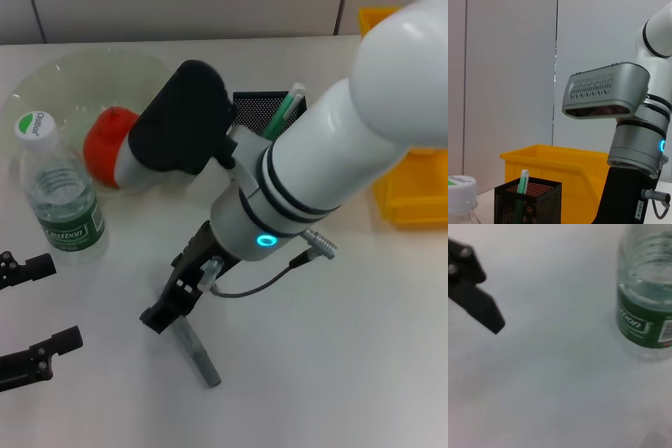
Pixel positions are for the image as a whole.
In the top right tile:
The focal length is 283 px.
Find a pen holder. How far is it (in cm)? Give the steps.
Pixel: (530, 201)
Edge pixels: (494, 200), (561, 200)
Size in the image = 561 - 494 = 67 px
Actual size ≈ 9.6 cm
Distance from the camera = focal length × actual size / size in the image = 283 × 9.6 / 67 = 40.5 cm
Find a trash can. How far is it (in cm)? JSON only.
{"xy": [567, 170], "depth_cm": 51.5}
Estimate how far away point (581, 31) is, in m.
0.952
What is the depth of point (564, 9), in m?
0.968
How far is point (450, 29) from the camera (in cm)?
58.3
